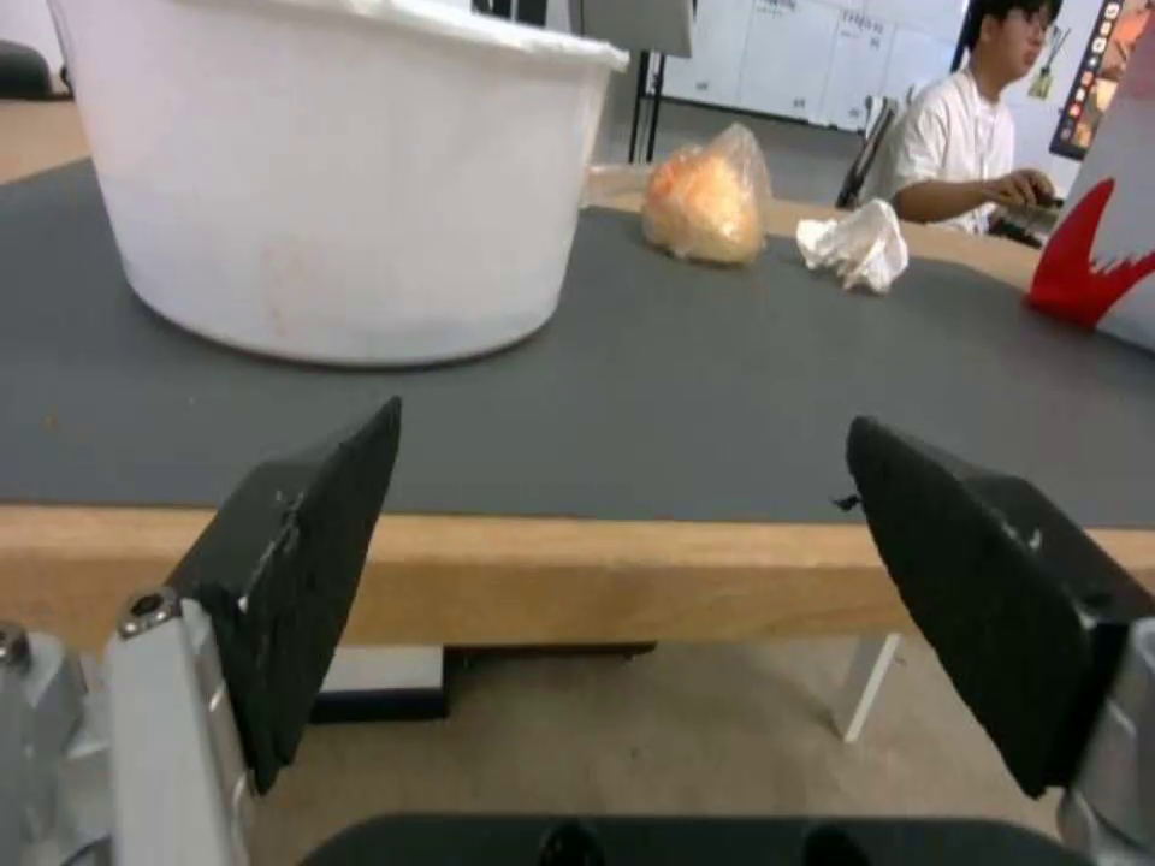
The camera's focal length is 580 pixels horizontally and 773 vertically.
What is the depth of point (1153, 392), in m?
0.37
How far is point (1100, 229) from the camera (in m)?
0.46
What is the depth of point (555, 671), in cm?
117.9
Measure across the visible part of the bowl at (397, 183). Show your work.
Real span ≈ 17.6 cm
Opposite edges: (98, 183), (584, 183)
Span in pixels = 584 - 98 = 486 px
